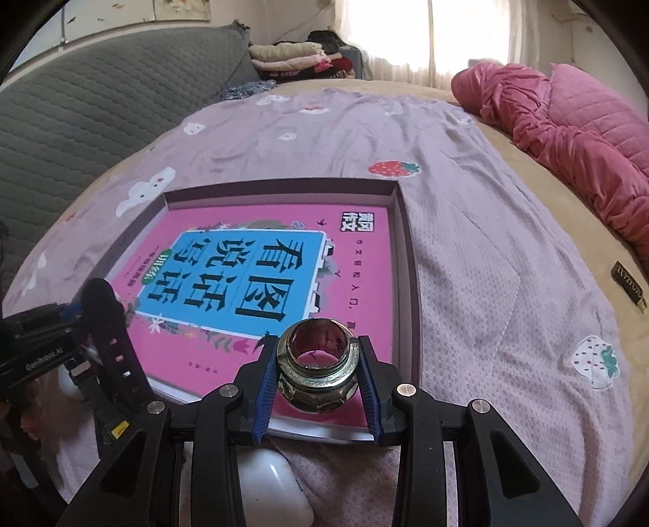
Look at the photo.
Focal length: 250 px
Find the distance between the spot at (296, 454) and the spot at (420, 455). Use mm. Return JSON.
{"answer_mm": 91}
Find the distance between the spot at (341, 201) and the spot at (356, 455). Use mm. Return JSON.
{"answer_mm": 229}
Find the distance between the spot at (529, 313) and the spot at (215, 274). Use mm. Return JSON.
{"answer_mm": 273}
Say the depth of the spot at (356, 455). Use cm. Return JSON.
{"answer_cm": 11.1}
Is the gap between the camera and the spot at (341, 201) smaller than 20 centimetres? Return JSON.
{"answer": false}
